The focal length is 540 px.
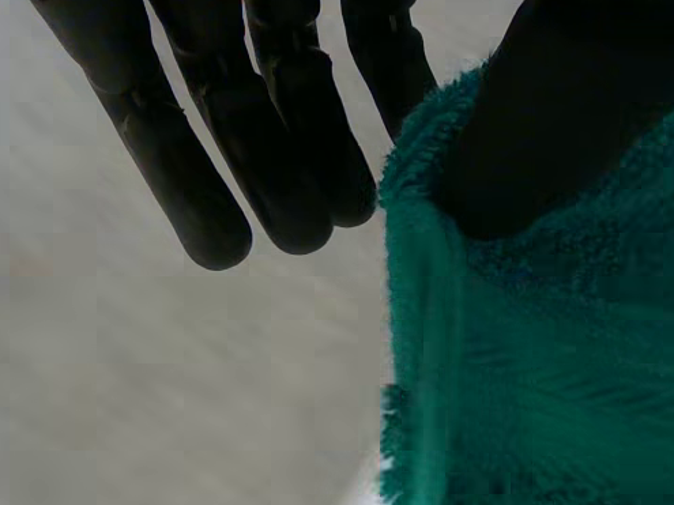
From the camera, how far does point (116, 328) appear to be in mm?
530

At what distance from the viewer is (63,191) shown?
0.522 m

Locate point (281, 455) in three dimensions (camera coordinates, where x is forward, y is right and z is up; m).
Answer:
(0.575, -0.060, -0.219)

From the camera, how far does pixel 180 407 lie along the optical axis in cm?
54.5

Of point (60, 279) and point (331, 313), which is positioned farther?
point (331, 313)

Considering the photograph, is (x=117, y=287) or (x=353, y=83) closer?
(x=117, y=287)

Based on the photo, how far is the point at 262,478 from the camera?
567mm

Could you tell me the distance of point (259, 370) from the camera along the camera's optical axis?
0.572 metres

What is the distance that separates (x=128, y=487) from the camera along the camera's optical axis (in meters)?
0.527

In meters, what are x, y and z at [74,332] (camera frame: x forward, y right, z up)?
(0.519, -0.251, -0.077)

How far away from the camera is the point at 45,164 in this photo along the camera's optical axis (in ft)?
1.700

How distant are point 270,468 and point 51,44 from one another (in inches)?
18.93

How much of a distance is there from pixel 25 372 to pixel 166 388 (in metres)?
0.127

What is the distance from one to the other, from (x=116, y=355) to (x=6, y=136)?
230 millimetres

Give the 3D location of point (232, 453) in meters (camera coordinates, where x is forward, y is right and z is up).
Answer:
(0.559, -0.109, -0.211)

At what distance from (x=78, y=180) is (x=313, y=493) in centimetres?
40.4

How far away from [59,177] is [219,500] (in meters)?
0.360

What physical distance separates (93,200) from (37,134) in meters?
0.079

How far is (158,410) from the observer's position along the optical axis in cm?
53.9

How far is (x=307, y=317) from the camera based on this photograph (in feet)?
1.940
